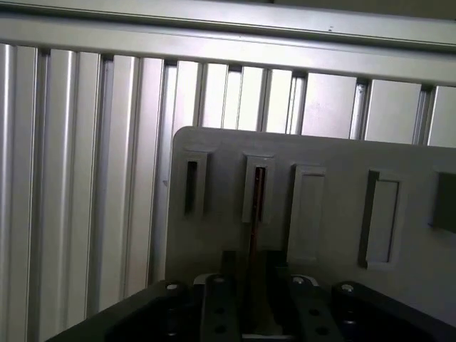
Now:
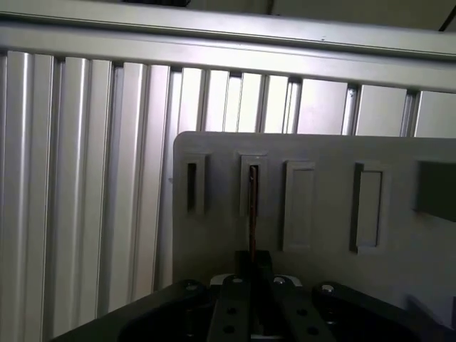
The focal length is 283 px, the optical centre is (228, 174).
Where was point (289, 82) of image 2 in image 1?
[293, 76]
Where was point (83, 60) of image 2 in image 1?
[70, 52]
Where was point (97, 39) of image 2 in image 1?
[86, 29]
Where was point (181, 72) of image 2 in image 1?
[176, 66]
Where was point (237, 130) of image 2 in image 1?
[237, 127]
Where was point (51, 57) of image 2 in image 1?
[35, 49]
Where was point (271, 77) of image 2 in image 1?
[273, 71]
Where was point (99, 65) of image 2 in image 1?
[87, 58]
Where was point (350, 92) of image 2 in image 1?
[358, 87]
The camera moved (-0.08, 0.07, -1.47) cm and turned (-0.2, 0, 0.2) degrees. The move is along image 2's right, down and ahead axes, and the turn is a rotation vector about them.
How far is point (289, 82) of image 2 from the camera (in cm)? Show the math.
Match in image 1: (293, 76)
Lens distortion: small
With the camera's turn undone = (293, 76) rotated by (0.2, 0, -0.2) degrees = (293, 75)
Disparity in y = 75 − 82 = -7 px, too small to triangulate
Depth by eye ≈ 18.8 cm
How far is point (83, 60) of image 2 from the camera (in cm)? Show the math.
Match in image 1: (70, 52)
Lens distortion: small
With the camera's turn undone = (70, 52) rotated by (0.2, 0, -0.2) degrees = (69, 51)
Disparity in x = 69 − 83 = -14 px
Pixels from centre = 69 − 228 = -159 px
Depth = (focal length × move right − pixels from centre × move ahead) / disparity = (283 × (-0.08) − (-159) × (-1.47)) / (-14) = (-22.64 − 233.73) / (-14) = -256.37 / (-14) = 18.3 cm
